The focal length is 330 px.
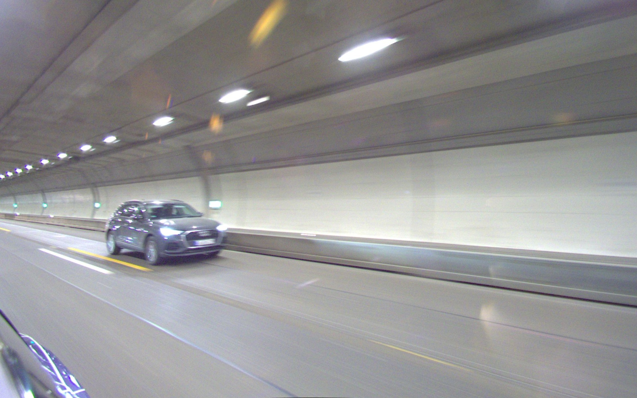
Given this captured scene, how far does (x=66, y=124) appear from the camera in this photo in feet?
51.1

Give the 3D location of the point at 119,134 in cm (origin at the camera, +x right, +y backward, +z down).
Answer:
(-1013, -1729, -320)

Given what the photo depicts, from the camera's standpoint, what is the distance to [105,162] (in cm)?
2655

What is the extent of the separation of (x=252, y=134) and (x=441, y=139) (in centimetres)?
855

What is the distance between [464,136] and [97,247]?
12.5 meters

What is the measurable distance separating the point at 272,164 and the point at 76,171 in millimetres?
26913

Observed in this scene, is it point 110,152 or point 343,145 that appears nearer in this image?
point 343,145

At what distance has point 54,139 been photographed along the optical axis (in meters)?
19.2

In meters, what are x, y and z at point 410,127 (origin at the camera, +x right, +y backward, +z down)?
(3.23, -11.02, -2.29)

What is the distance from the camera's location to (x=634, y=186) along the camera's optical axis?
8.00m

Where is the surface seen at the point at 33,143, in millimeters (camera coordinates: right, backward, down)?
(-17372, -20533, -3297)

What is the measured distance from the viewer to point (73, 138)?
61.1ft

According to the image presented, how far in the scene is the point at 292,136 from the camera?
557 inches

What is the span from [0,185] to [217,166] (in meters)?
60.2

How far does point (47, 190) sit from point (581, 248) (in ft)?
178

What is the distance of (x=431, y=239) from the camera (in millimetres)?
10877

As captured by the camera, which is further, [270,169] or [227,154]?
[227,154]

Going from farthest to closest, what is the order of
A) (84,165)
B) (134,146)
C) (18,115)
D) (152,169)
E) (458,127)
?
(84,165) → (152,169) → (134,146) → (18,115) → (458,127)

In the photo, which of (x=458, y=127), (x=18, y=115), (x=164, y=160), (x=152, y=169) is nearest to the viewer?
(x=458, y=127)

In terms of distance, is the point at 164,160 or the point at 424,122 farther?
the point at 164,160

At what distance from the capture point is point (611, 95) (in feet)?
25.6

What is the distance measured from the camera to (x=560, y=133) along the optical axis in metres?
8.65

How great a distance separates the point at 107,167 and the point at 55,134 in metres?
10.2
